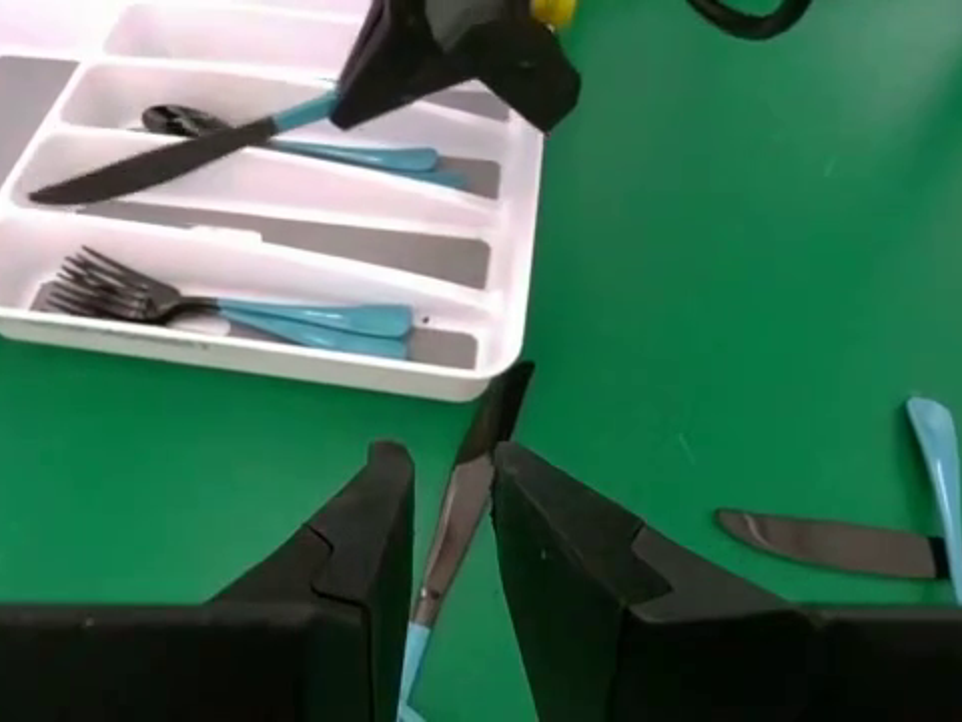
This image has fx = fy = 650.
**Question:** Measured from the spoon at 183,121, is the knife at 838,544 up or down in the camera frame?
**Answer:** down

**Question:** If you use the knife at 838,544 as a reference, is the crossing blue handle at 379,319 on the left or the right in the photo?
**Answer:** left

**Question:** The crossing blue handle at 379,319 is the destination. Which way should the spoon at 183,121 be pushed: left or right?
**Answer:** right

